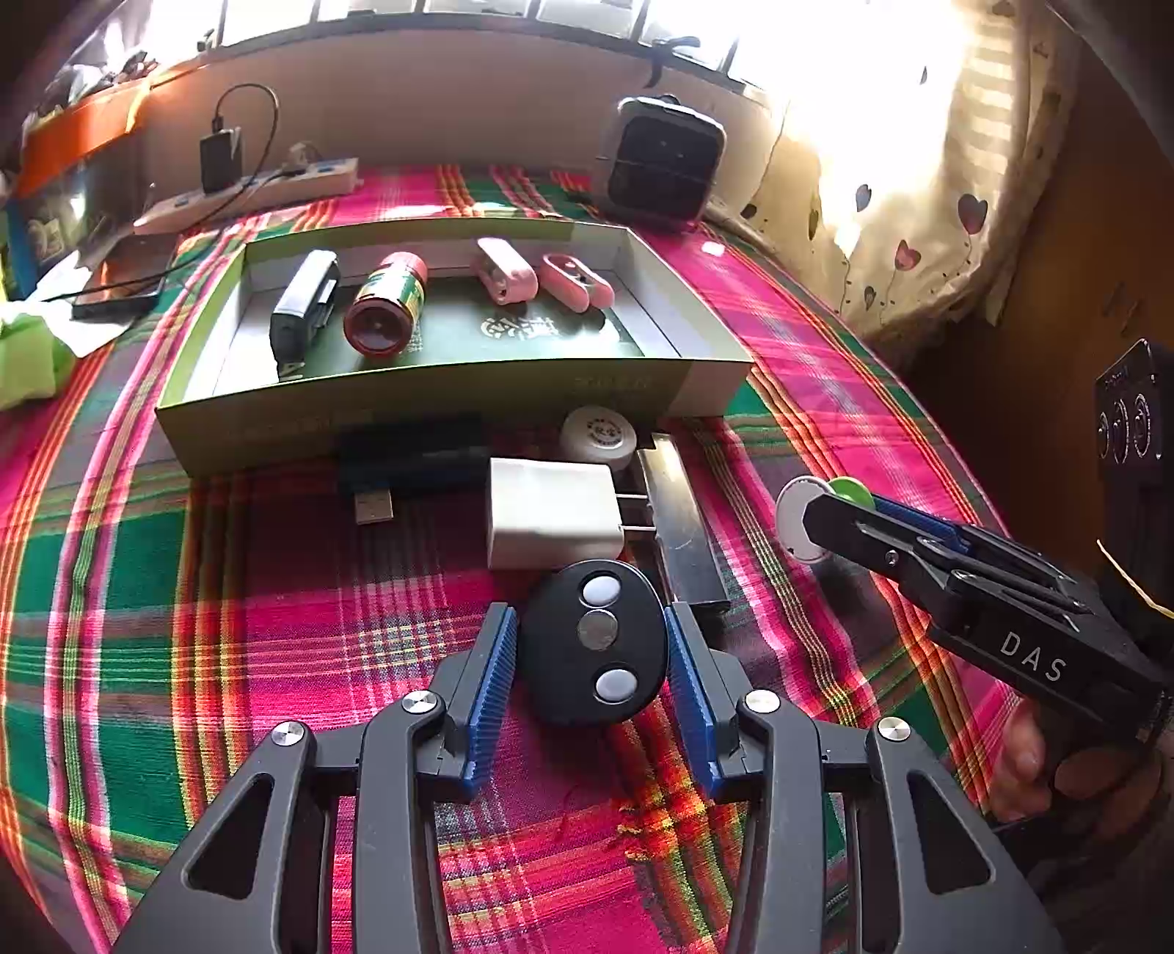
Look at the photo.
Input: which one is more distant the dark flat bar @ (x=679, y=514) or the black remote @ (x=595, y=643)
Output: The dark flat bar
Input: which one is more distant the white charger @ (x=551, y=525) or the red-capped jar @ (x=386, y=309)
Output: The red-capped jar
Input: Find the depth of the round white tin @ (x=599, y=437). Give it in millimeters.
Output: Approx. 157 millimeters
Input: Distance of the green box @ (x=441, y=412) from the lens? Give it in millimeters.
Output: Approx. 149 millimeters
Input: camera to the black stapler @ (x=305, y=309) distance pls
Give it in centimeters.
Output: Approx. 15.6 centimeters
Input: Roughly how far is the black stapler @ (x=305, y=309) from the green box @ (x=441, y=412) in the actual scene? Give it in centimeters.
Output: Approx. 8.8 centimeters
